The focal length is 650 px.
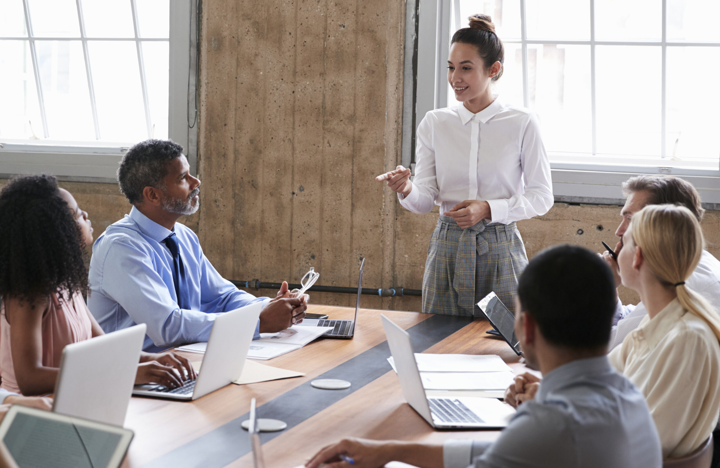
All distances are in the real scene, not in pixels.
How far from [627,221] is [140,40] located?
349 cm

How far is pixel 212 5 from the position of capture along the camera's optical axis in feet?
13.0

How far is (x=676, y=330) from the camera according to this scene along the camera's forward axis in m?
1.33

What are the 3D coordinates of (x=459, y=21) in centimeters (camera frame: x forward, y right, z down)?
(386, 59, -126)

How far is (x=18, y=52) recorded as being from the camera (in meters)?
4.66

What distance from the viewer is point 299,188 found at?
3.94m

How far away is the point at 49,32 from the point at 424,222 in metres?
2.98

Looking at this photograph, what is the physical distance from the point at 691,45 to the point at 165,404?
345 centimetres

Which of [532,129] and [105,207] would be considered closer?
[532,129]

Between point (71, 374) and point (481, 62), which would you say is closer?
point (71, 374)

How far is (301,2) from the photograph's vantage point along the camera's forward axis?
3.83 meters

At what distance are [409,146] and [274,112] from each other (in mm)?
841

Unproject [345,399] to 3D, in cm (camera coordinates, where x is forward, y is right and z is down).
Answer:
(160, -4, 40)

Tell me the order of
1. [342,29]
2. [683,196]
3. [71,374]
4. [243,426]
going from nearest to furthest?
[71,374] < [243,426] < [683,196] < [342,29]

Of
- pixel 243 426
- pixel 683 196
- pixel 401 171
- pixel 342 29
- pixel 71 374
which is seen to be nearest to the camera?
pixel 71 374

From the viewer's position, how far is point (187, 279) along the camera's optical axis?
245 cm

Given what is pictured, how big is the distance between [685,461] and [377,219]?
2.70 metres

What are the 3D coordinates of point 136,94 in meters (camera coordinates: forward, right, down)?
(4.51, -1.55, -0.97)

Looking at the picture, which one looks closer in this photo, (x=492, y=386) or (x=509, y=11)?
(x=492, y=386)

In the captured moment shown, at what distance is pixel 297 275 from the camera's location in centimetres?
401

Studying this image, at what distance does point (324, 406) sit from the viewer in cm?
154

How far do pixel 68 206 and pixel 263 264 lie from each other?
2.36 meters

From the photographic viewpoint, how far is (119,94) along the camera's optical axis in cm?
454
